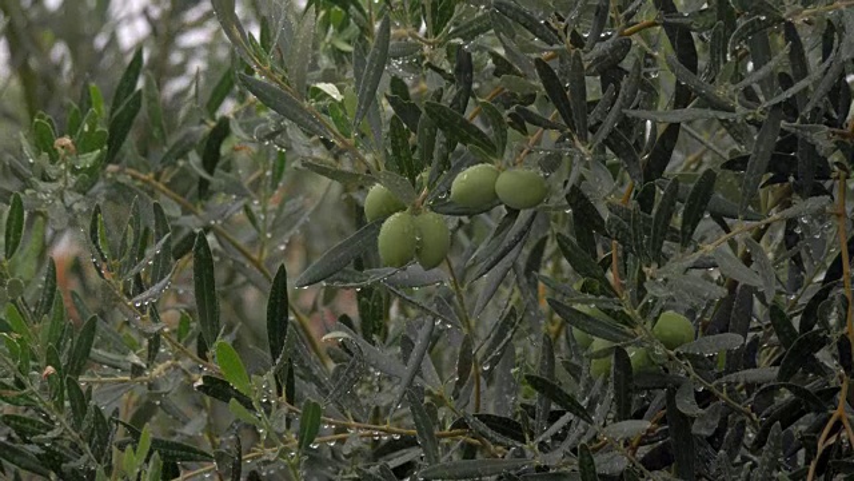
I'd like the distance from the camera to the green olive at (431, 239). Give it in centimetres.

82.8 centimetres

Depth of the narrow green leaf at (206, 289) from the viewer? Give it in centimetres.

90.7 centimetres

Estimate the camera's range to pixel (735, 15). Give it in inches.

33.7 inches

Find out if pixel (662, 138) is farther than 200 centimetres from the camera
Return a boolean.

false

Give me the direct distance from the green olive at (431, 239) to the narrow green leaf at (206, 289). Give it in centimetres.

13.0 centimetres

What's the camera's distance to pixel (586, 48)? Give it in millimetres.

853 millimetres

